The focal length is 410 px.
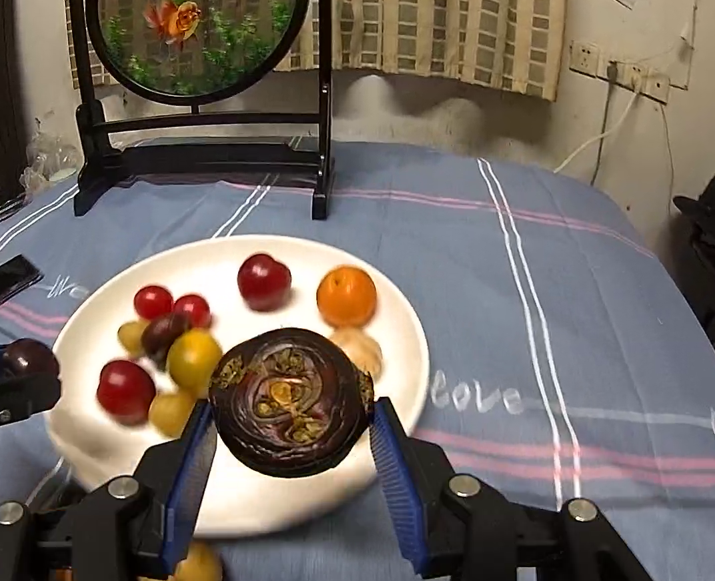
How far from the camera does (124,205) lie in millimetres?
455

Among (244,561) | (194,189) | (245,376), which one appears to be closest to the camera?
(245,376)

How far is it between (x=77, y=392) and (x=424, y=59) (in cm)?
98.2

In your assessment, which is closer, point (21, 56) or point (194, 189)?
point (194, 189)

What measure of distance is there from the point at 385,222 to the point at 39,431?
14.97 inches

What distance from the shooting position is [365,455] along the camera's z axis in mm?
204

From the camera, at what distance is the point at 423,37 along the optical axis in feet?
2.774

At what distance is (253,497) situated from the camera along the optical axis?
19.2 cm

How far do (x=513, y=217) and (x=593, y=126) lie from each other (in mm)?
780

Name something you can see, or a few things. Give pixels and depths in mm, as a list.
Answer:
- blue striped cloth-covered bench [568, 337]: 306 mm
- wrinkled purple passionfruit [292, 403]: 104 mm
- goldfish screen [199, 3]: 379 mm

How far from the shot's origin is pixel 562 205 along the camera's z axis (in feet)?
1.634

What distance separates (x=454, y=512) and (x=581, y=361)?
0.861 ft

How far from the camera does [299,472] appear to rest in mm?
100

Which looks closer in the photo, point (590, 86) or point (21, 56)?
point (590, 86)

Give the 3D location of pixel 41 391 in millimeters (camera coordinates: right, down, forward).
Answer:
(-133, 43, 133)

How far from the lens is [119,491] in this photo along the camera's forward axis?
65mm

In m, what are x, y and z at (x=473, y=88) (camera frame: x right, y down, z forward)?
(0.323, -0.533, 0.974)

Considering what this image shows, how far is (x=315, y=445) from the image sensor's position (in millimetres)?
100
